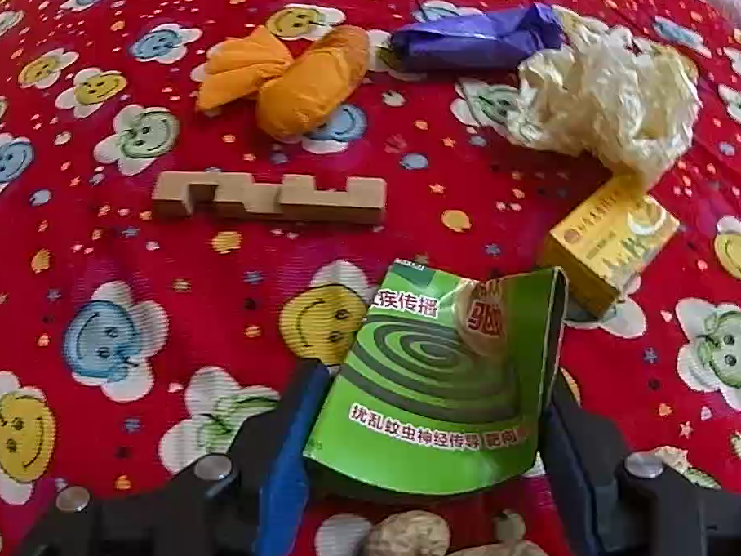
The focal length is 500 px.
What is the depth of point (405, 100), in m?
0.20
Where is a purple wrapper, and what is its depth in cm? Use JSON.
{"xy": [481, 37], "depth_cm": 19.7}
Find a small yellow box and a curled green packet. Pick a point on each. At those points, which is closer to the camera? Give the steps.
Small yellow box: at (612, 234), depth ≈ 14.2 cm
Curled green packet: at (440, 389), depth ≈ 10.9 cm
Compare the depths: 10.9 < 14.2
Closer: curled green packet
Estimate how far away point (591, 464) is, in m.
0.08
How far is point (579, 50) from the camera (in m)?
0.17
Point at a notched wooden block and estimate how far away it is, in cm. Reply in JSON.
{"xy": [269, 197], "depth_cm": 15.4}
